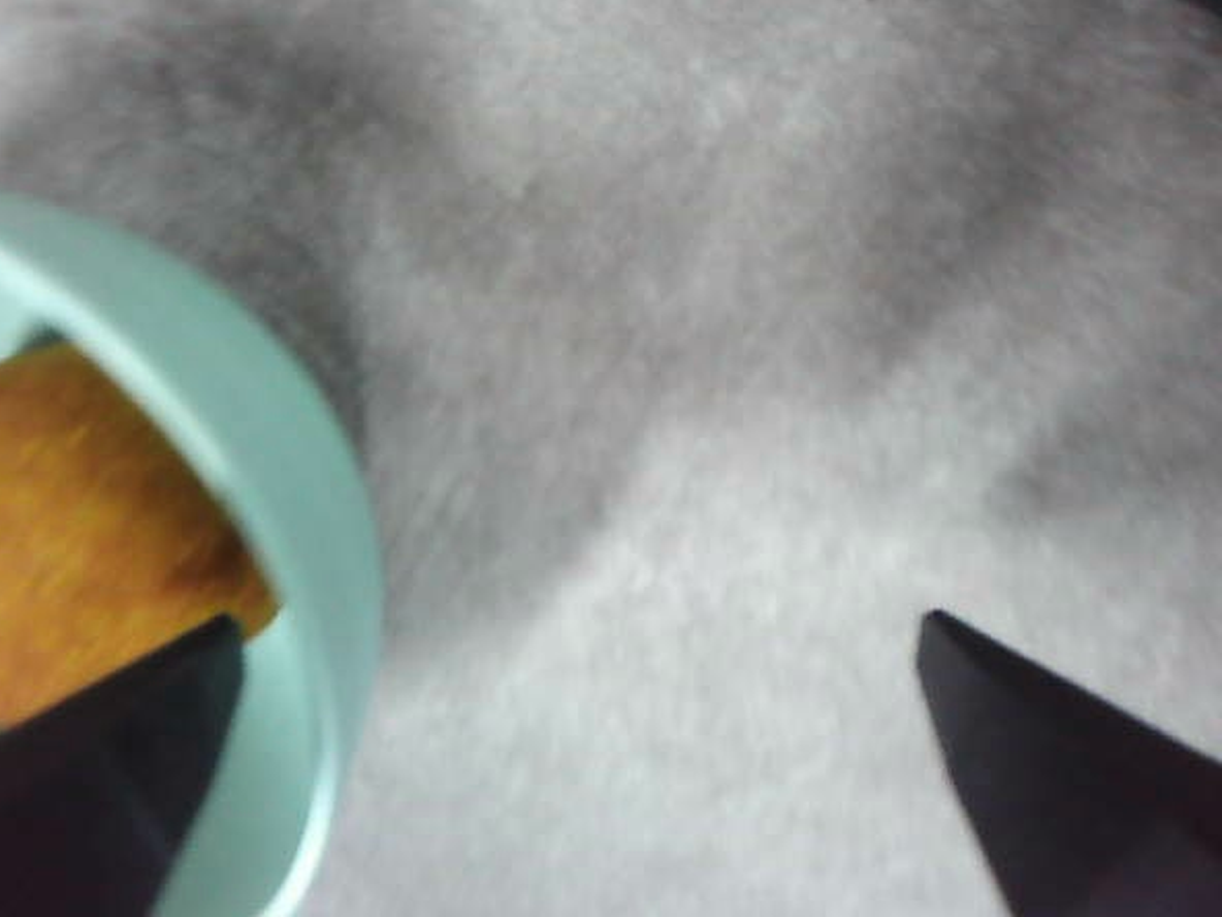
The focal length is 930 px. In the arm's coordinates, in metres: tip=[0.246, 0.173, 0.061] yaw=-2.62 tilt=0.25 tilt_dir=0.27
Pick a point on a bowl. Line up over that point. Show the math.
Bowl: at (5, 271)
Going straight down, the gripper lands at: (634, 533)
Gap right in the picture ≈ -0.057 m
Gap up in the picture ≈ 0.050 m
Picture right, in the arm's axes = (cos(yaw), sin(yaw)) = (cos(-2.62), sin(-2.62)) = (-0.867, -0.498)
Picture up, in the arm's axes = (-sin(yaw), cos(yaw)) = (0.498, -0.867)
Move = gap right × picture right + gap up × picture up = -0.057 × (-0.867, -0.498) + 0.050 × (0.498, -0.867) = (0.074, -0.015) m
New position = tip + move = (0.246, 0.173) + (0.074, -0.015) = (0.320, 0.158) m
Length of the move = √(0.074² + (-0.015)²) = 0.076 m
Lined up to begin with (within 0.02 m)? 0.076 ≥ 0.02, so no
